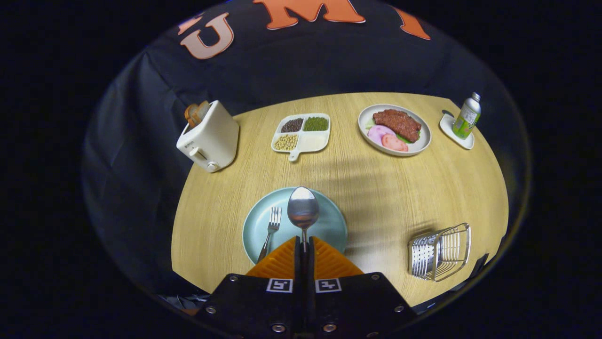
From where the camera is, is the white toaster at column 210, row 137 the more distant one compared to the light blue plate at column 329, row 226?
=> Yep.
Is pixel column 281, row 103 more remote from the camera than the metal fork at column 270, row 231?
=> Yep.
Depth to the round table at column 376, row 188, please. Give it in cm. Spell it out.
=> Thirty centimetres.
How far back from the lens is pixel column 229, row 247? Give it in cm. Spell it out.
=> Thirty-one centimetres.
